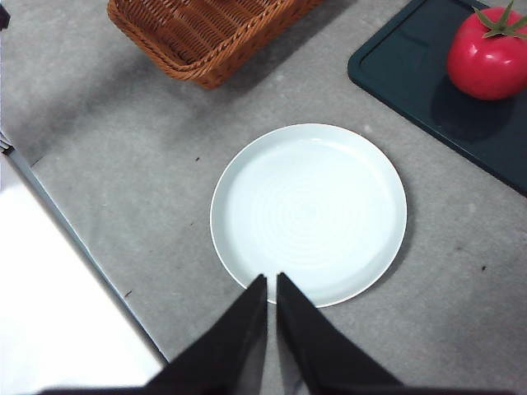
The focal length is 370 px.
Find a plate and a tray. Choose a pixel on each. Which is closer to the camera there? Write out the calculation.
Plate: at (246, 248), depth ≈ 36.2 cm
Tray: at (412, 74), depth ≈ 40.1 cm
Depths: 36.2 < 40.1
Closer to the camera: plate
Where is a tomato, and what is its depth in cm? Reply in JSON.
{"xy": [492, 56], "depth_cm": 32.1}
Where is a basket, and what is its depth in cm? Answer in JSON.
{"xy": [205, 34], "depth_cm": 48.0}
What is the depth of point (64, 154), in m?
0.460
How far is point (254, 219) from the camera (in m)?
0.372
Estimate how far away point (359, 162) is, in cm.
37.2
